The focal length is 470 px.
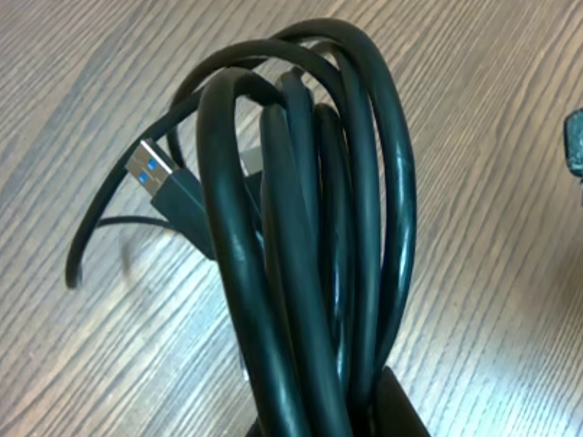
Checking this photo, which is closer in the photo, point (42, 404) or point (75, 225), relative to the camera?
point (42, 404)

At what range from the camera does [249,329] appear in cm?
5.9

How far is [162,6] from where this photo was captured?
0.377 metres

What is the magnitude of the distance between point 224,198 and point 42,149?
1.081ft

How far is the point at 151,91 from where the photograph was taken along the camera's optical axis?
36.0 cm

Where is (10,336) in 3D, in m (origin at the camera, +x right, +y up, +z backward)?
(-0.177, -0.075, -0.320)

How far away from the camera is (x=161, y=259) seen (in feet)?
1.092

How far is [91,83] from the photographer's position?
1.184 ft

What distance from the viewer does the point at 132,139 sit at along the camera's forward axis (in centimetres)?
35.1

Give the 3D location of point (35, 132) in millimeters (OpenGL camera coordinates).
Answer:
(-177, 60, -351)

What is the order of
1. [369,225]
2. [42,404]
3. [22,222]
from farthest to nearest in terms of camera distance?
[22,222] → [42,404] → [369,225]

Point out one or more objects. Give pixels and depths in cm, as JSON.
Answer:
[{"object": "blue-tongued USB plug", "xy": [161, 178], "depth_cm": 13.2}]

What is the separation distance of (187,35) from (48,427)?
0.286 meters

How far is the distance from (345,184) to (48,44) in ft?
1.192

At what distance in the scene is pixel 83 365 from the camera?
12.46 inches

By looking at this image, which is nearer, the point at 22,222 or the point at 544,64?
the point at 22,222

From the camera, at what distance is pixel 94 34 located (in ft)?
1.214

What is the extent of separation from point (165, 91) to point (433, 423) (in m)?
0.304
